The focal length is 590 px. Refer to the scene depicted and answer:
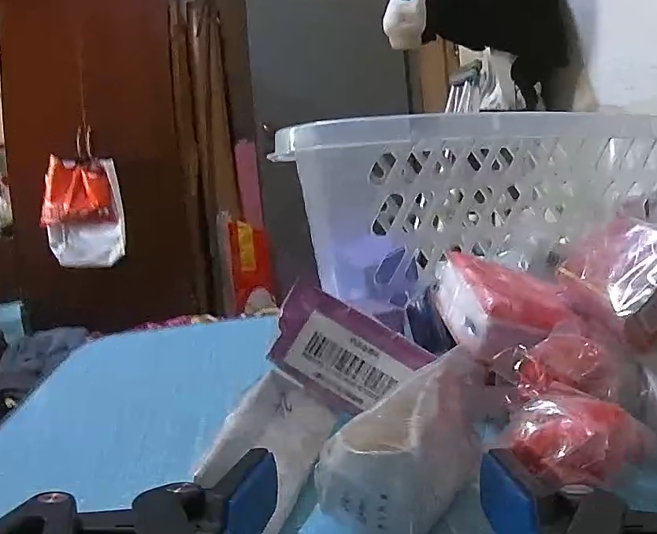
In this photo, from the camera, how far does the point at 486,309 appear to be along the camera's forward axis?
7.87 inches

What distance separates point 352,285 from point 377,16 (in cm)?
265.4

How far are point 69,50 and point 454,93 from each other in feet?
5.11

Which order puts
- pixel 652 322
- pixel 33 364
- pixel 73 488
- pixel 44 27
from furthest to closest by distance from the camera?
pixel 44 27
pixel 33 364
pixel 73 488
pixel 652 322

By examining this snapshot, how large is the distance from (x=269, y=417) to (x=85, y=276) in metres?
2.35

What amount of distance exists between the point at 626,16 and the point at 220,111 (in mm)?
1947

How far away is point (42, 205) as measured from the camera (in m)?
2.25

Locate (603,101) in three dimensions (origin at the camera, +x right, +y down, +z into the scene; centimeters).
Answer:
(62.7, -39.8, 122.6)

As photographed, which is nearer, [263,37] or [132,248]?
[132,248]

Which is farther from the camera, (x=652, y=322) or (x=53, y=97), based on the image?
(x=53, y=97)

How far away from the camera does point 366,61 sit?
8.827ft

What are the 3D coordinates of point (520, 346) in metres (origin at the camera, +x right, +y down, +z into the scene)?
(0.066, 0.027, 0.195)

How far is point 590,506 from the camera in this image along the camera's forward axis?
0.284 ft

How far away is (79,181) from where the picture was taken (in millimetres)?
2203

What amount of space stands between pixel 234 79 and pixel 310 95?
1.256 ft

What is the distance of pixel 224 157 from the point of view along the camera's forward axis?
266.8 centimetres

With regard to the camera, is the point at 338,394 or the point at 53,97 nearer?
the point at 338,394

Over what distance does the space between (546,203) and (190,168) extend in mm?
2302

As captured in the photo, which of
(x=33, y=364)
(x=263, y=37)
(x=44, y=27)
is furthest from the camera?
(x=263, y=37)

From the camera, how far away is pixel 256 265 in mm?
2605

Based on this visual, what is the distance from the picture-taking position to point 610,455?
141 mm

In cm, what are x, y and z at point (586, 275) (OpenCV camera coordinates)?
(9.6, 0.2, 20.6)

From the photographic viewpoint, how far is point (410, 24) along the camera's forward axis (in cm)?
122.6
